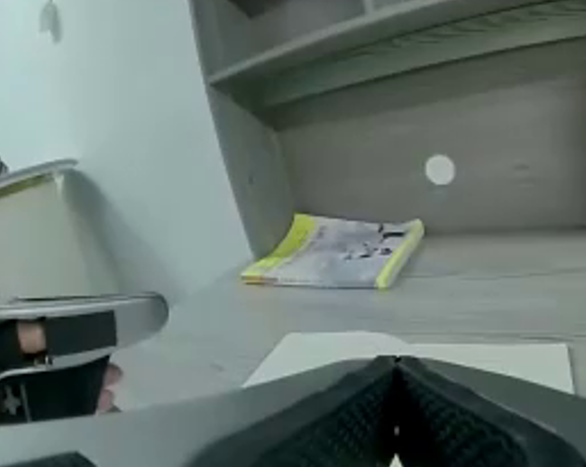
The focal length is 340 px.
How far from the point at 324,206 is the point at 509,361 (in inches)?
18.38

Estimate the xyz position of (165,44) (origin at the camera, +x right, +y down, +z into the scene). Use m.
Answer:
(-0.328, -0.437, 0.776)

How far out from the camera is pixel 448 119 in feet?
1.494

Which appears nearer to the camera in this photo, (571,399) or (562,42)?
(571,399)

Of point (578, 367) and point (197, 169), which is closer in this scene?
point (578, 367)

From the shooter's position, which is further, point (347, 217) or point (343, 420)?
point (347, 217)

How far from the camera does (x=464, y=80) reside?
41.5cm

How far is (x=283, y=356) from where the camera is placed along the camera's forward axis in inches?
14.45

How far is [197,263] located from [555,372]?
93.2cm

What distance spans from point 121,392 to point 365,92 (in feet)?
1.737

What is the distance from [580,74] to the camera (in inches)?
12.20

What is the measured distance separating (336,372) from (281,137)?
601 mm

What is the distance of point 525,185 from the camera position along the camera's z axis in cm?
41.9

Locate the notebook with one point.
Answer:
[479,361]

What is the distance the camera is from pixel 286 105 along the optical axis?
62.2cm

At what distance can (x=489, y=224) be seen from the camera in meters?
0.478

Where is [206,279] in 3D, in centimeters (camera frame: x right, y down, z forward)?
(-24.7, 12.9, 101.8)

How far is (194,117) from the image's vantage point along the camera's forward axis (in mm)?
791
